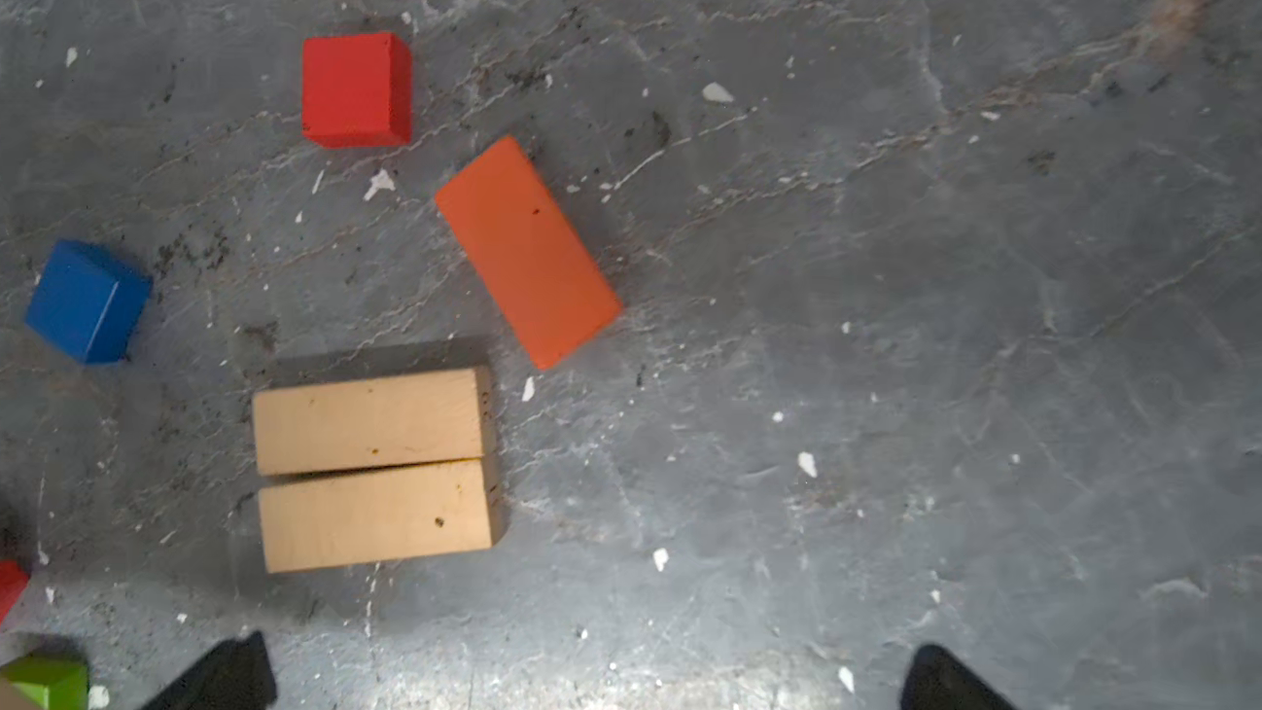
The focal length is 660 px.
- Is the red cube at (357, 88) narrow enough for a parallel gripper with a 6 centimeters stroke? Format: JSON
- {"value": true}
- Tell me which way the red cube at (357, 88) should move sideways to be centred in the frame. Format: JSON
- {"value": "right"}
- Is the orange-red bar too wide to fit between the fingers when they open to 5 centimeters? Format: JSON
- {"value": false}
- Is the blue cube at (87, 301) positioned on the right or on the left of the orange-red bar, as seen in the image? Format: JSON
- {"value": "left"}
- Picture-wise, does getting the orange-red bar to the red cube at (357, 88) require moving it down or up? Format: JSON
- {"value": "up"}
